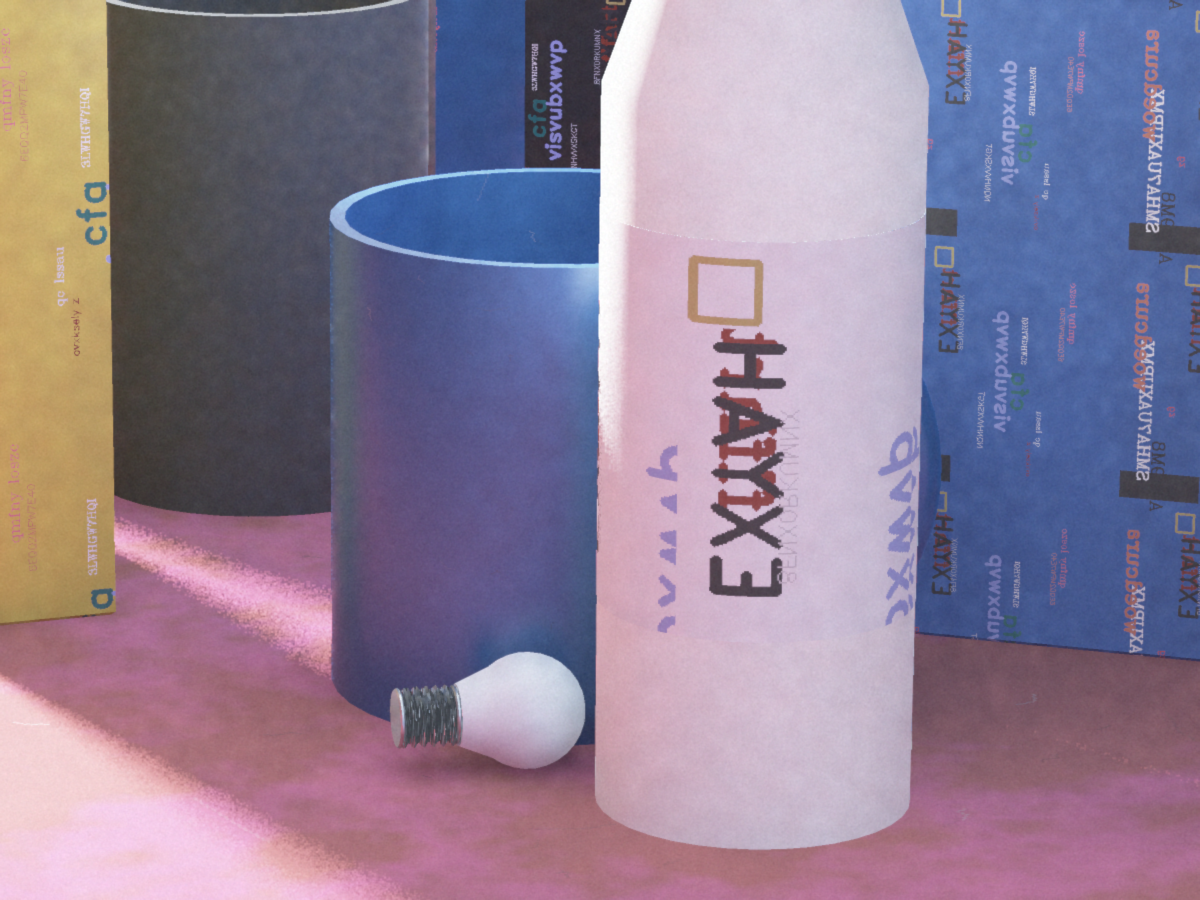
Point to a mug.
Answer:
(242, 232)

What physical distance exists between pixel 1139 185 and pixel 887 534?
0.131m

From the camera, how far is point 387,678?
1015mm

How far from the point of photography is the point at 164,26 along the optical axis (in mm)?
1134

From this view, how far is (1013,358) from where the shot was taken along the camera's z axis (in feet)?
3.461

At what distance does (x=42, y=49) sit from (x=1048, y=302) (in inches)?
8.37

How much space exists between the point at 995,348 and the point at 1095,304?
0.023 metres

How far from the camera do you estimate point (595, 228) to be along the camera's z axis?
3.497ft

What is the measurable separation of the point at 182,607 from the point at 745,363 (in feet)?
0.689

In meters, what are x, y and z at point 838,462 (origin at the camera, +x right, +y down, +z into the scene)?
(0.043, 0.002, 0.930)

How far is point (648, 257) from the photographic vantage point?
92.6 centimetres

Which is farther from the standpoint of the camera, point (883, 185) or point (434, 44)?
point (434, 44)

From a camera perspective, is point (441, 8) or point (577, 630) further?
point (441, 8)

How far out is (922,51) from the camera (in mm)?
1044

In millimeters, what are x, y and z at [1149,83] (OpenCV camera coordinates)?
(111, -74, 1032)

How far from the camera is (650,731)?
0.948 m

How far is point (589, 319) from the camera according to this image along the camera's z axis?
981mm

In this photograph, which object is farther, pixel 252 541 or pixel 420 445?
pixel 252 541
